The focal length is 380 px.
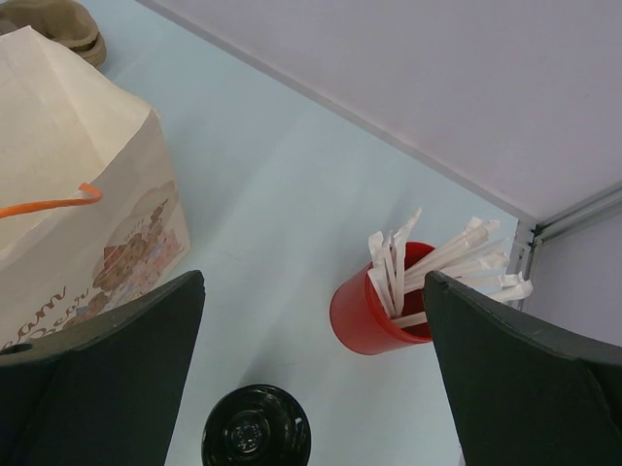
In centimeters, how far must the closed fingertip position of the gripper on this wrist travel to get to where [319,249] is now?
39.5

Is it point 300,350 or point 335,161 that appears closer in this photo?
point 300,350

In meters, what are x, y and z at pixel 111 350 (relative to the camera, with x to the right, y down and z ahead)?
(-0.045, 0.026, 0.084)

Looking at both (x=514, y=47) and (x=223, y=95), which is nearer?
(x=514, y=47)

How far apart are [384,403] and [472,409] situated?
418 mm

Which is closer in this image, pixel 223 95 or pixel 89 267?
pixel 89 267

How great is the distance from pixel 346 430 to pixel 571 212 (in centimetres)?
51.1

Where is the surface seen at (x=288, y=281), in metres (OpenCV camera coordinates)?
(-0.037, 0.062, 0.515)

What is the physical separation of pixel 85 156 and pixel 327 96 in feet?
1.41

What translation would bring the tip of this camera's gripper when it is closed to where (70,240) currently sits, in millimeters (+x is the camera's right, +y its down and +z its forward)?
(-156, -14, 93)

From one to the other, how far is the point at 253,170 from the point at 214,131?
87mm

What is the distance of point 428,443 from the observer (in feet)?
1.57

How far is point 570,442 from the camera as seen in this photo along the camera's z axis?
0.07 meters

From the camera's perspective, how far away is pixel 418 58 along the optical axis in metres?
0.54

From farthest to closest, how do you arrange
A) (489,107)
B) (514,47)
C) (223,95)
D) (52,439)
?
(223,95) → (489,107) → (514,47) → (52,439)

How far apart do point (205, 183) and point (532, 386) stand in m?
0.52

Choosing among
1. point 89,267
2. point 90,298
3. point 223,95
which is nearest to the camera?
point 89,267

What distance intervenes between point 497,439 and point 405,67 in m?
0.57

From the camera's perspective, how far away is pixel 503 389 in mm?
86

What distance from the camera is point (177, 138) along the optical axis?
0.56 metres

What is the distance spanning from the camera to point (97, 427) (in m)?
0.08

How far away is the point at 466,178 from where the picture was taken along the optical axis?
26.68 inches

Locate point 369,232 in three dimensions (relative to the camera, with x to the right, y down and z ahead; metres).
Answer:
(0.082, -0.004, 0.575)

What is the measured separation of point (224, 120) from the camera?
0.59 metres

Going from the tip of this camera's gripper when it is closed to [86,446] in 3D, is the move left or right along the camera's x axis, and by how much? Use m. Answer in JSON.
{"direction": "left", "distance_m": 0.045}

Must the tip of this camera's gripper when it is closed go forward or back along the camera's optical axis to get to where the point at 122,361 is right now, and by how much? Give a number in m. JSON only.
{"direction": "back", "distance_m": 0.061}

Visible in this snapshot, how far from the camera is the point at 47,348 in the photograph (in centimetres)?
7.5
